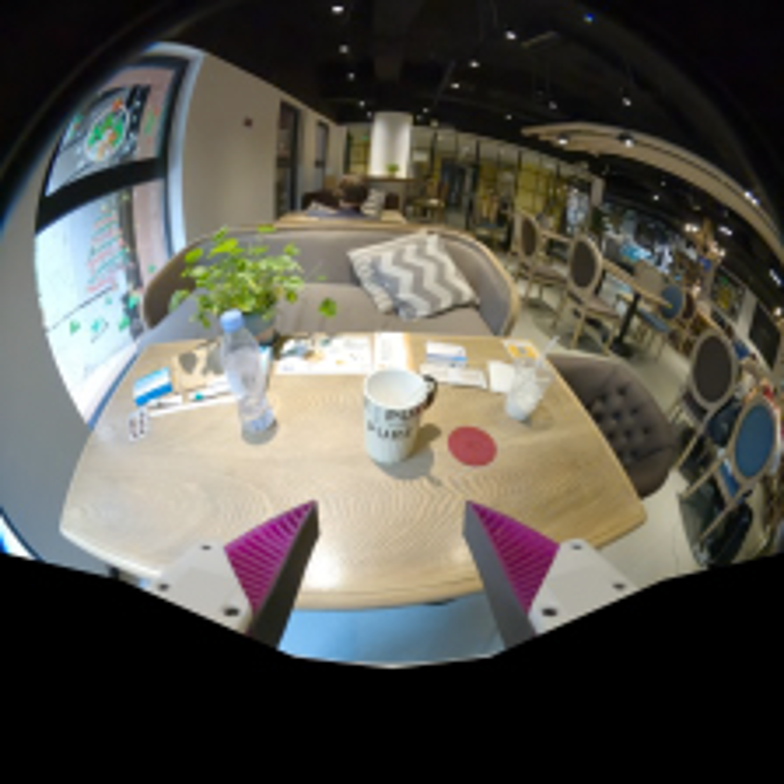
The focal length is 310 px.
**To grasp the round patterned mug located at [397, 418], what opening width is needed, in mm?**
77 millimeters

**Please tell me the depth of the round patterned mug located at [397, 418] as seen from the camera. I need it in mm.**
405 millimeters

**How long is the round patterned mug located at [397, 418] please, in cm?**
13.4 centimeters

